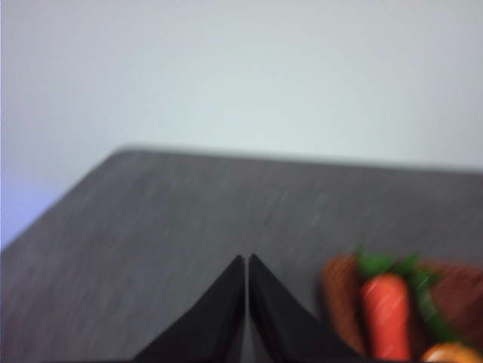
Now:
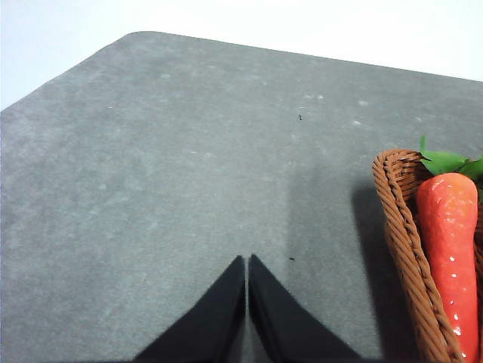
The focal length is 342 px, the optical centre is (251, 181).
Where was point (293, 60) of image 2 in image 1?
[258, 163]
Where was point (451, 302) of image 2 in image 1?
out of view
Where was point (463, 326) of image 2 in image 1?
out of view
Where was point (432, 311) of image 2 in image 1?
out of view
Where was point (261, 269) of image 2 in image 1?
on the gripper
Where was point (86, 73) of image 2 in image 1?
[80, 197]
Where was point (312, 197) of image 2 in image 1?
hidden
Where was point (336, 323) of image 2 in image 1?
out of view
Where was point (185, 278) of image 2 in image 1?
out of view
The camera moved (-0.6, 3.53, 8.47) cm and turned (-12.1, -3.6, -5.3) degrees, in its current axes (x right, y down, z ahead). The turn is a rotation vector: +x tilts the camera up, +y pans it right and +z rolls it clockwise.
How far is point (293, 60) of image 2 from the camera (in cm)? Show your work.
Match in image 1: (258, 163)
Lens distortion: small
Without the rotation = (258, 163) rotated by (12.1, 3.6, 5.3) degrees = (285, 90)
Disparity in y = 90 - 60 = 30 px
Pixels from centre = 90 - 181 = -91 px
Depth = (focal length * move down - pixels from centre * move ahead) / disparity = (342 * 3.53 - (-91) * 8.47) / 30 = (1207.26 - (-770.77)) / 30 = 1978.03 / 30 = 65.9 cm
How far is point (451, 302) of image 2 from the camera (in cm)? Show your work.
Match in image 1: out of view, so can't triangulate
Depth by eye ~ 21.3 cm
